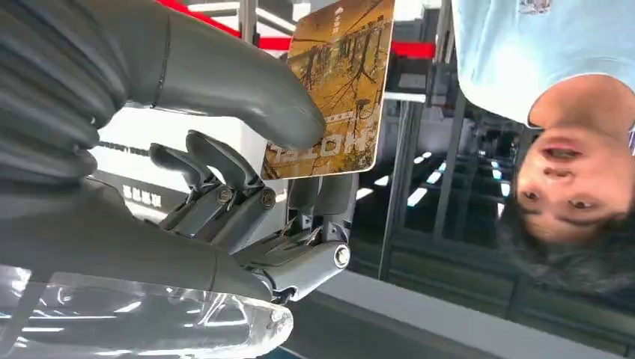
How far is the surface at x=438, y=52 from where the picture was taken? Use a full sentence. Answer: The surface at x=438, y=52 lies at roughly 1.2 m from the camera.
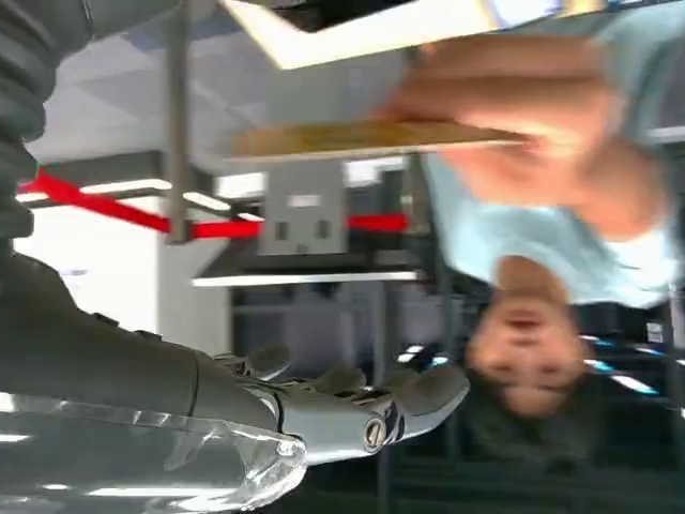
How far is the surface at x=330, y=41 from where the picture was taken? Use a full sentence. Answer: The surface at x=330, y=41 lies at roughly 0.6 m from the camera.
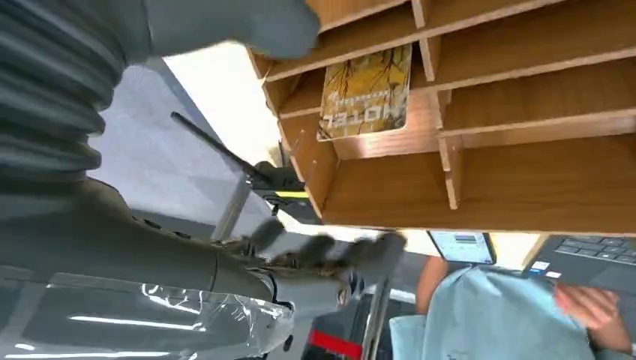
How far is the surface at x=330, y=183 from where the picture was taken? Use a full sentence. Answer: The surface at x=330, y=183 lies at roughly 0.3 m from the camera.
